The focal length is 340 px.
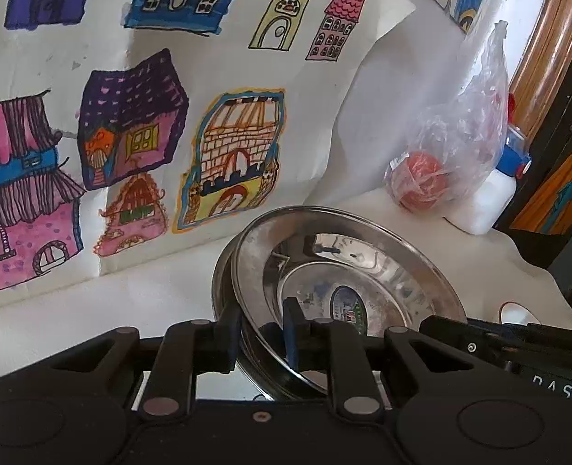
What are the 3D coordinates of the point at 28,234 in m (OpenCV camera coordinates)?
(-0.133, 0.002, 0.141)

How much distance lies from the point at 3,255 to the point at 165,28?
14.2 cm

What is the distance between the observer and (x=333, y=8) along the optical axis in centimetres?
18.9

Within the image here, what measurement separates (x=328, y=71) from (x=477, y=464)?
24.6cm

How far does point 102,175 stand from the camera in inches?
6.04

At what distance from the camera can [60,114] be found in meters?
0.117

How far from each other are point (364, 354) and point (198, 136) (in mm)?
153

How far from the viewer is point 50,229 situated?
0.494 ft

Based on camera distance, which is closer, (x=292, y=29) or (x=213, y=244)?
(x=292, y=29)

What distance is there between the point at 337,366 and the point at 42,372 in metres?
0.070

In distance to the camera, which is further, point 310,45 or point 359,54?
point 359,54

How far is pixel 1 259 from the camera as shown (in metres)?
0.135

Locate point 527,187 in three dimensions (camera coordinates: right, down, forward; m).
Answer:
(0.584, -0.102, 0.670)

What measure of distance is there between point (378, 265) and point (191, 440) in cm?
20.1

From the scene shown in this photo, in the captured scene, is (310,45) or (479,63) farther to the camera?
(479,63)

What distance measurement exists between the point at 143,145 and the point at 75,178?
0.129 feet

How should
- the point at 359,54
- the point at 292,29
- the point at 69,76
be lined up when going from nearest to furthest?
the point at 69,76, the point at 292,29, the point at 359,54

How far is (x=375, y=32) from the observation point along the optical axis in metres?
0.227

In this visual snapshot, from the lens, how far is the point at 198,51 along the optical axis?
15.0cm

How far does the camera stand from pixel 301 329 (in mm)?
109

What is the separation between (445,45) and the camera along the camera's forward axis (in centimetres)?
33.4

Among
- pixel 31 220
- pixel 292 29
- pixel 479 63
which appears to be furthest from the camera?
pixel 479 63

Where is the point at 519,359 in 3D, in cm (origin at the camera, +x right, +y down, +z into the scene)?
(11.3, 6.0, 12.7)
